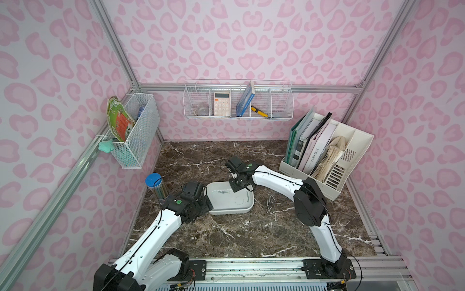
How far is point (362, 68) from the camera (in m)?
0.919
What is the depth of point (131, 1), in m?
0.713
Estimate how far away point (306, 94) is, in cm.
102.8
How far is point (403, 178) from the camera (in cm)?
77.3
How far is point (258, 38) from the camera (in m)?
0.823
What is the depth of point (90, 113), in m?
0.686
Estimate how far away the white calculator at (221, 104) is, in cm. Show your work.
Opposite edges: (221, 91), (221, 116)
Physical size ≈ 13.1 cm
Size in the image = 116 - 91 = 25 px
Focal length ≈ 180 px
Distance from the camera = focal length × physical size / size in the image = 180 × 13.1 / 25 = 94.3 cm
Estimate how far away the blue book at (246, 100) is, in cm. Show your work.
Opposite edges: (237, 117), (254, 82)
Physical size ≈ 19.8 cm
Size in the image = √((254 - 237)² + (117 - 82)²) = 39 px
Distance from the camera = focal length × physical size / size in the image = 180 × 19.8 / 39 = 91.4 cm
